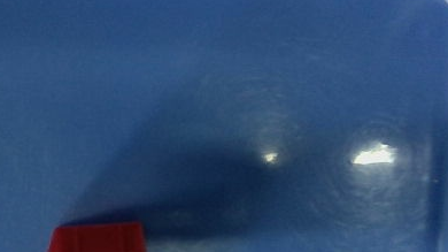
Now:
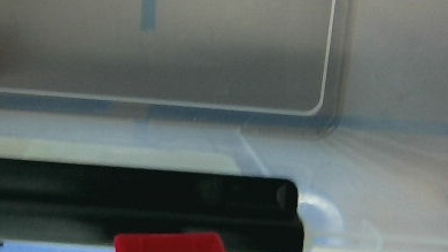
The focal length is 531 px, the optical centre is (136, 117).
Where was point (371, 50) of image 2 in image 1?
out of view
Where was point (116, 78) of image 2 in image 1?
out of view
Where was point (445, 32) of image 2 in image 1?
out of view
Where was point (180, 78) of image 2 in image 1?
out of view
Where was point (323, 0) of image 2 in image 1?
out of view
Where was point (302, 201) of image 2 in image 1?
out of view
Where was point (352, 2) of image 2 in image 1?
out of view
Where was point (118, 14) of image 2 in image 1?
out of view
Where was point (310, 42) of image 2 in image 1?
out of view
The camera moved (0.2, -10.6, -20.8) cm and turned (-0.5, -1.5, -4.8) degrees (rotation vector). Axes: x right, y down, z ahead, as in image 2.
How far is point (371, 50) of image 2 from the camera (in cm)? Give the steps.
Match in image 1: out of view, so can't triangulate
Depth ≈ 37.1 cm
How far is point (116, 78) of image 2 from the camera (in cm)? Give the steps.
Match in image 1: out of view, so can't triangulate
Depth ≈ 37.5 cm
